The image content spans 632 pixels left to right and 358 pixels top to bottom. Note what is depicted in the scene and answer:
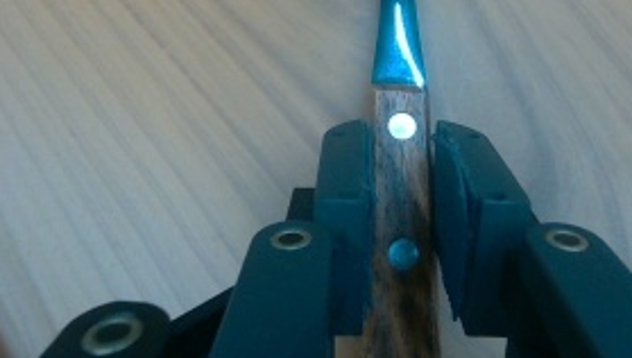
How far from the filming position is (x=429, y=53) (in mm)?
122

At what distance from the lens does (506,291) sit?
0.07m

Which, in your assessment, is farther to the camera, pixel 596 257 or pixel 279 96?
pixel 279 96

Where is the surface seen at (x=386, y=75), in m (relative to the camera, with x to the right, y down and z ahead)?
(0.014, -0.021, 0.098)

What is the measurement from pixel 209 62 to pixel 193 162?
0.03 meters

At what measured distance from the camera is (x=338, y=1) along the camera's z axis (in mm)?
126

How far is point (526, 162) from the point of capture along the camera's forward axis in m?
0.12

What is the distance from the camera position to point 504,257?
0.07m

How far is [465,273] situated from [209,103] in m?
0.07

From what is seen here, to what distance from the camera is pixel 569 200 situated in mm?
112

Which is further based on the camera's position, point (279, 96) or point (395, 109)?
point (279, 96)

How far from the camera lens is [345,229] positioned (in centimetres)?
7.6

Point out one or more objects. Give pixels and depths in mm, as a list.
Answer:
- handle [399,254]: 90 mm

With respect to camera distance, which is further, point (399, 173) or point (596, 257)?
point (399, 173)

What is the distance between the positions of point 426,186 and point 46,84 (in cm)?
9.7

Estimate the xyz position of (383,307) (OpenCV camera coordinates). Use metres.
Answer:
(0.012, 0.023, 0.088)

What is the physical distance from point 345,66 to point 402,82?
0.03 metres

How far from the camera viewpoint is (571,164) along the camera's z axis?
114mm
